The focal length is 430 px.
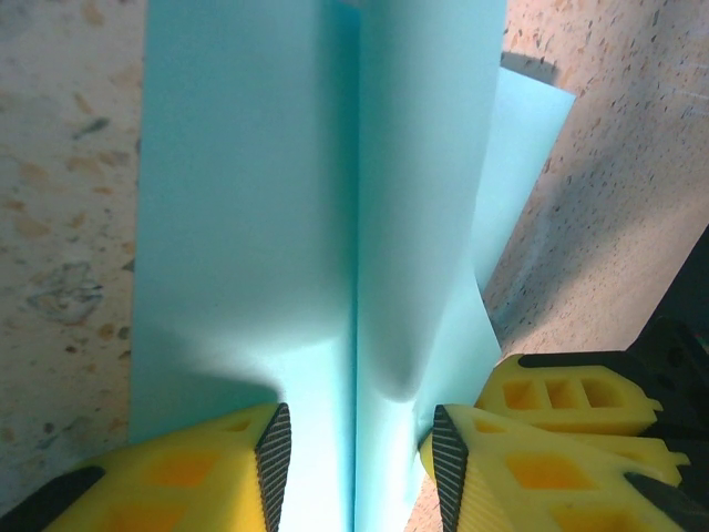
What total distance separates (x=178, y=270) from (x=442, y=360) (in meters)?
0.071

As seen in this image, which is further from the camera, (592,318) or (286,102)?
(592,318)

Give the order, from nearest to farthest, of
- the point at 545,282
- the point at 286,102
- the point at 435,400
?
the point at 286,102, the point at 435,400, the point at 545,282

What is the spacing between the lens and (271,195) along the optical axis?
2.56 inches

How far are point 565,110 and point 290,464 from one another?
0.378 feet

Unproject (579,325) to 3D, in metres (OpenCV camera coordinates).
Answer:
(0.145, 0.038, 0.275)

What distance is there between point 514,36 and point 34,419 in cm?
10.5

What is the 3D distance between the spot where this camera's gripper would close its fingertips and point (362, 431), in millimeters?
21

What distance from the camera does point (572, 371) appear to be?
0.440ft

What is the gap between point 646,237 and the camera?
28.7 centimetres

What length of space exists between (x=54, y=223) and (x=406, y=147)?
50mm

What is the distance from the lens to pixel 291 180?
0.217 feet

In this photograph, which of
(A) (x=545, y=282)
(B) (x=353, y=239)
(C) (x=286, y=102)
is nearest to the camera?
(C) (x=286, y=102)

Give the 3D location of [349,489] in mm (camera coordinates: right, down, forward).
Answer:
(-2, 71, 135)

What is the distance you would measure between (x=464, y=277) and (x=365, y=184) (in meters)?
0.039

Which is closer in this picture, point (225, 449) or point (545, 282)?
point (225, 449)

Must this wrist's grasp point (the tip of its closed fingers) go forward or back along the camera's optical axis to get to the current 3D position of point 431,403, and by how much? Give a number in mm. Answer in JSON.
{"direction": "forward", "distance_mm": 23}

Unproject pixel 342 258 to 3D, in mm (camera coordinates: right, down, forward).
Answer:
(-2, -1, 82)

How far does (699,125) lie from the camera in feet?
0.770

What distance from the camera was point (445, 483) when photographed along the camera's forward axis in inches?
3.15

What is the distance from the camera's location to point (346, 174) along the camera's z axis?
73 millimetres

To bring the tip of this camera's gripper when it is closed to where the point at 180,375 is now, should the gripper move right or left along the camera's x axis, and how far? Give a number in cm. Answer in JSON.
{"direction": "left", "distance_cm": 3.0}

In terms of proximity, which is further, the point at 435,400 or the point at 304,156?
the point at 435,400

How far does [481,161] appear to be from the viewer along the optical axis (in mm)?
88

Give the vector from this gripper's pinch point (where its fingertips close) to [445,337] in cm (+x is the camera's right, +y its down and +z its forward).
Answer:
(2.1, -1.7, 1.2)

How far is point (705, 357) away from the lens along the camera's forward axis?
0.139m
